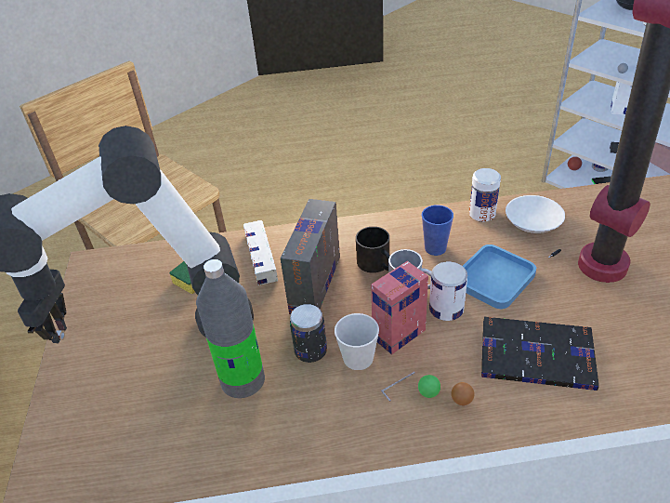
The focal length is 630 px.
I need to know which of the box at (260,253) and the ball at (429,386) is farther from the camera. Answer in JSON.

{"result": "box"}

Distance of the bottle at (229,332) from the lens? Give it in feet. Round it. Answer in JSON.

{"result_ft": 4}

Work out whether point (177,283) or point (663,52) is the more distant one. Answer in JSON.

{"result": "point (177,283)"}

Need depth of point (172,328) from the camera. Give it in feet. Round it. Answer in JSON.

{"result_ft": 4}

From the viewpoint of this shot, is point (617,237) under 8.3 feet away? Answer in JSON.

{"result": true}

